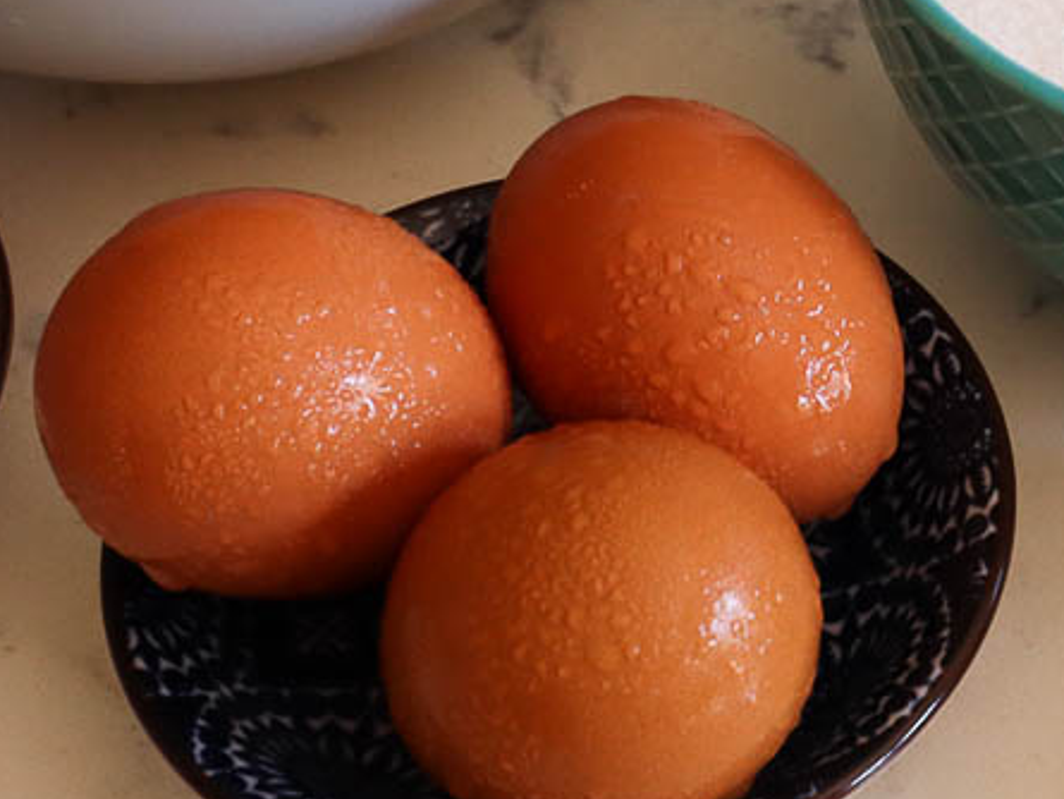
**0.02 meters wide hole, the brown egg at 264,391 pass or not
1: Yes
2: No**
2: No

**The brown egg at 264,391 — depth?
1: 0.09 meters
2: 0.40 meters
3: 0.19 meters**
2: 0.40 meters

